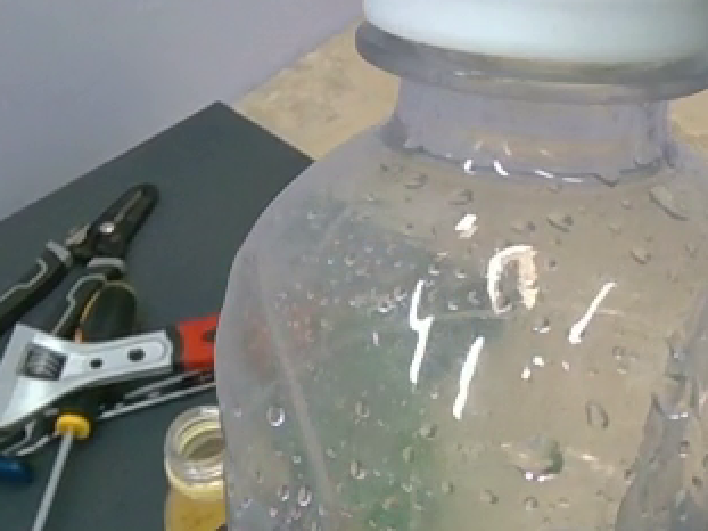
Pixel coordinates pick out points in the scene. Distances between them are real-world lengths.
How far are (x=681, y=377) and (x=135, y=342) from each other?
0.517m

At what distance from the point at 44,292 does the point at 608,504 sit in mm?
601

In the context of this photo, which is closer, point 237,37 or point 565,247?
point 565,247

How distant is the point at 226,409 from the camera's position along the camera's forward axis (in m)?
0.102

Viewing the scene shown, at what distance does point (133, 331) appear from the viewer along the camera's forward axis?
619mm

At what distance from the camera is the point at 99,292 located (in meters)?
0.620

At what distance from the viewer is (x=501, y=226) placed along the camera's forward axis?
8.3cm

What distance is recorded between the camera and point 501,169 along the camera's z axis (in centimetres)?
8.5

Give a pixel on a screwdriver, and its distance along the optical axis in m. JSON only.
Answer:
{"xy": [76, 427], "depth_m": 0.554}

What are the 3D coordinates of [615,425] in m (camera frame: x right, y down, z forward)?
(0.022, 0.014, 0.081)

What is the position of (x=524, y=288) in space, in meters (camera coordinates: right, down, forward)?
(0.014, 0.002, 0.081)

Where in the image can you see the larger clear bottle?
(495,482)

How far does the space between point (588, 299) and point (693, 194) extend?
0.051 feet

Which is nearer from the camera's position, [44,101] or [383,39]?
[383,39]

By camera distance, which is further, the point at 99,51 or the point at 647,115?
the point at 99,51

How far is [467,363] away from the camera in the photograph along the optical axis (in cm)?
8.2

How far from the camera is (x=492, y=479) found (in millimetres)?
82

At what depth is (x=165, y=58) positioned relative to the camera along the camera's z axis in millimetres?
792
